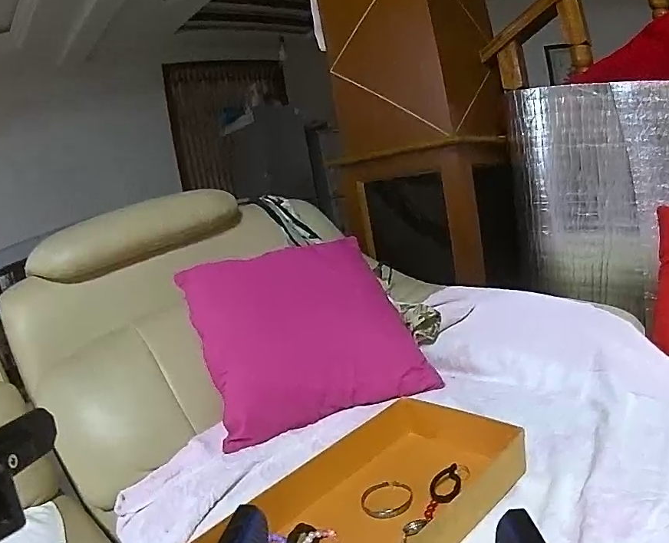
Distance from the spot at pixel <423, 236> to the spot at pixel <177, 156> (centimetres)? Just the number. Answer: 393.1
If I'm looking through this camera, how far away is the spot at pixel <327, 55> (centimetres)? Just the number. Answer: 136.5
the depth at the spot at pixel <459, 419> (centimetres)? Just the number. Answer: 56.6
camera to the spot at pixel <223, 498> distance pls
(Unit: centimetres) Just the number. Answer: 60.3
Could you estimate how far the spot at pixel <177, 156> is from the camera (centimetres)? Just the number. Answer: 458.8
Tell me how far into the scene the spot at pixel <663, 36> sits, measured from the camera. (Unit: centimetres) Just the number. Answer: 86.4
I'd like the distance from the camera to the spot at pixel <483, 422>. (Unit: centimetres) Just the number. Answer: 53.3
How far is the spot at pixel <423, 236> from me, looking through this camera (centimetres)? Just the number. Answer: 130.2
